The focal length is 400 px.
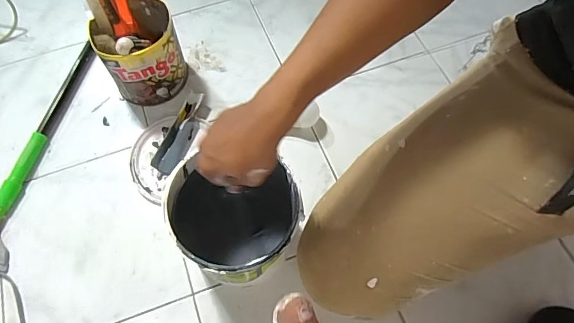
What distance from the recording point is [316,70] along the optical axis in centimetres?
38.8

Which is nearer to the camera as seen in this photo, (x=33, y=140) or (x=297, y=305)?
(x=297, y=305)

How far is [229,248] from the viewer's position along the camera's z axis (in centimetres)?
65.2

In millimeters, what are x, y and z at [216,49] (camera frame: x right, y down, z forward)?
(-161, -254, 874)

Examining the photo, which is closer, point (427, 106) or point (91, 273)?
point (427, 106)

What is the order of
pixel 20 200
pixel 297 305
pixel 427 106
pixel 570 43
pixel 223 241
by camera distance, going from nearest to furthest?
pixel 297 305 < pixel 570 43 < pixel 427 106 < pixel 223 241 < pixel 20 200

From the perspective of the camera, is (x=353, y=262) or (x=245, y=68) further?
(x=245, y=68)

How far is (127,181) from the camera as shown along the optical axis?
2.397ft

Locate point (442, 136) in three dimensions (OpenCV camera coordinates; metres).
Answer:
(0.179, -0.030, 0.474)

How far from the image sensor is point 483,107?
462mm

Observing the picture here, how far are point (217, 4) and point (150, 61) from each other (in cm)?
32.2

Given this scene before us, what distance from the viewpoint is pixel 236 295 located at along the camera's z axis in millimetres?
664

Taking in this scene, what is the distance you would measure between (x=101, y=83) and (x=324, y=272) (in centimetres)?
61.7

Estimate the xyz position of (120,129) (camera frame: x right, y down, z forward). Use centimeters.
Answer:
(-34.3, -6.6, 78.6)

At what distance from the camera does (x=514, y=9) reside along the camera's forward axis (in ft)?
3.004

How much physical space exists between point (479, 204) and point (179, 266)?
18.75 inches

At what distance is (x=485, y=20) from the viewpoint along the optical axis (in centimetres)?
91.9

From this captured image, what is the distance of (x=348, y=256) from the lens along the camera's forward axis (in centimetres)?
52.2

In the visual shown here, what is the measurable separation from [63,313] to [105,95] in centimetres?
43.2

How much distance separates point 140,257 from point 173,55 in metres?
0.377

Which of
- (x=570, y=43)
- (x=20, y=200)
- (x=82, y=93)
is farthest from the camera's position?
(x=82, y=93)

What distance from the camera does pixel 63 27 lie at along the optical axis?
35.38 inches

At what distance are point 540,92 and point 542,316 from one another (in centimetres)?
38.0
